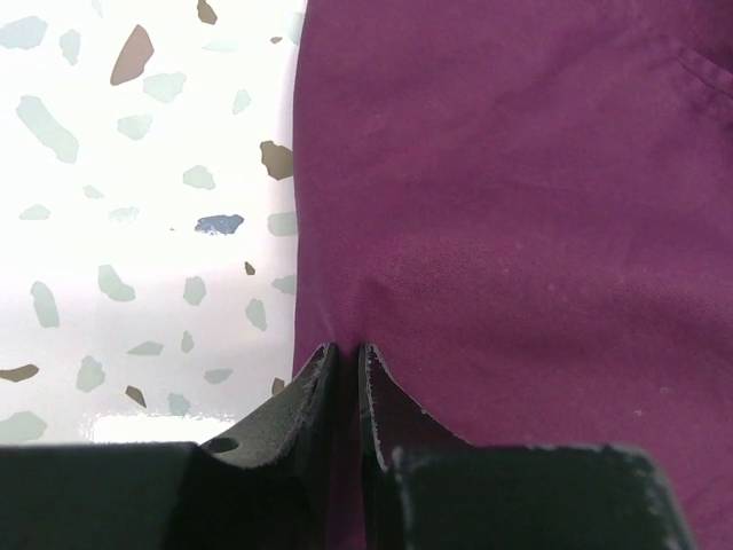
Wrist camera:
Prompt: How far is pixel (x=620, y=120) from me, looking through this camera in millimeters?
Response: 194 millimeters

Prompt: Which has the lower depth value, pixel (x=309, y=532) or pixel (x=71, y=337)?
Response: pixel (x=309, y=532)

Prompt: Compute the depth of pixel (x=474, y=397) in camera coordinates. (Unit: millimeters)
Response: 170 millimeters

